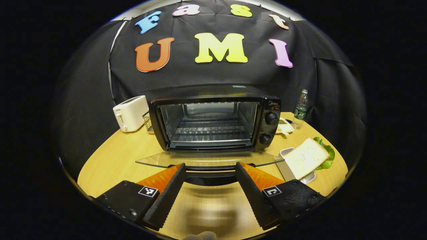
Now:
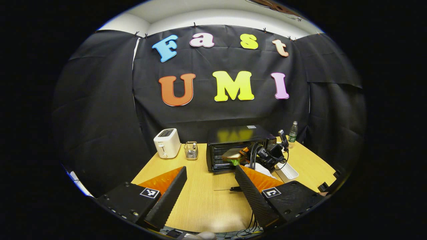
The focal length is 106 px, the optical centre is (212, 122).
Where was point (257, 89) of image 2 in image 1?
[251, 52]
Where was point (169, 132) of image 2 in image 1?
[134, 99]
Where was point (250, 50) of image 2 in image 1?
[242, 17]
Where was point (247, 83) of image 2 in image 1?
[238, 45]
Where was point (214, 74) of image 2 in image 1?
[196, 35]
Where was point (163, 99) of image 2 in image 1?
[137, 67]
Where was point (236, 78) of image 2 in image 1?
[224, 39]
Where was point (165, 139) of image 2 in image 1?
[123, 106]
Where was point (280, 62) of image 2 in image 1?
[280, 32]
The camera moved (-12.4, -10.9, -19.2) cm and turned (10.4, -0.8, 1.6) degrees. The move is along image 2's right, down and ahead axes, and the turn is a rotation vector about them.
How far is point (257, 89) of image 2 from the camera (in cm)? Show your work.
In image 1: (251, 52)
Lens distortion: too large to triangulate
Depth by eye ~ 77.9 cm
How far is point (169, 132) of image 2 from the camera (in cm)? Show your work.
In image 1: (134, 99)
Lens distortion: too large to triangulate
Depth by eye ~ 63.5 cm
